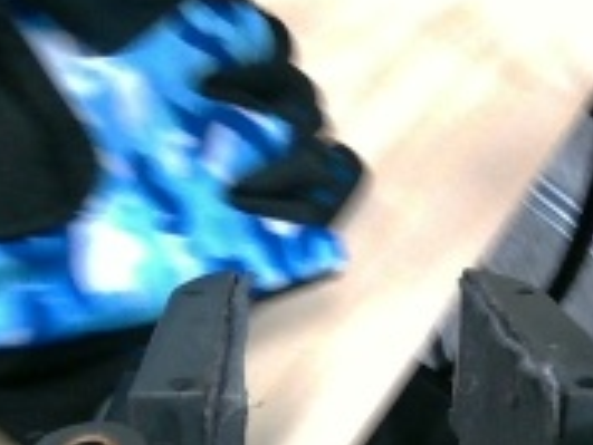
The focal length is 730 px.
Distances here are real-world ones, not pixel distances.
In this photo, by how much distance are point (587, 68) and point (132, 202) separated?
18.5cm

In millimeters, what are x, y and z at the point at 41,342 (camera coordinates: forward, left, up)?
(113, 40, -19)

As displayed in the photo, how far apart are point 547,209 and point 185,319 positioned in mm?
1305

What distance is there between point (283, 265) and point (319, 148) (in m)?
0.031

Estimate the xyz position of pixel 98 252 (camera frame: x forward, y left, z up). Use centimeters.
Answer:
(12.0, 3.3, -0.5)

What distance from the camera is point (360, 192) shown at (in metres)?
0.178

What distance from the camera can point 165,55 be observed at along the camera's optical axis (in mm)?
142

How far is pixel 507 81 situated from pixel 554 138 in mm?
24

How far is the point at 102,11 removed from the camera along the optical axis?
0.113 m

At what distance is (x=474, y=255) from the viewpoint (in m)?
0.185

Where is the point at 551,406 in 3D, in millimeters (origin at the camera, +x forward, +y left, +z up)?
(74, -26, -19)

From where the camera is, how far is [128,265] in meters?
0.123

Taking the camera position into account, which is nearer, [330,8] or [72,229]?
[72,229]

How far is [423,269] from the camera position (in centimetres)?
17.7

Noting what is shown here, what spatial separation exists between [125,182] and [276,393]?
0.051 m

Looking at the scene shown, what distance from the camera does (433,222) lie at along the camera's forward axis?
0.615 ft

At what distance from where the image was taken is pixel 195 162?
0.474 feet

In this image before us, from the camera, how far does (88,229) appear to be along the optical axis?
0.121m

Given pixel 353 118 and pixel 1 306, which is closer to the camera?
pixel 1 306

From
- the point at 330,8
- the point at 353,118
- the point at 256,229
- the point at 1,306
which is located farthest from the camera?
the point at 330,8

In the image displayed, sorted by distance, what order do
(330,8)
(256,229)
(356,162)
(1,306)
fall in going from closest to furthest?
(1,306) < (256,229) < (356,162) < (330,8)

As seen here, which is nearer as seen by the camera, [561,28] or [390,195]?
[390,195]

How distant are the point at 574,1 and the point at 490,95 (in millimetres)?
81
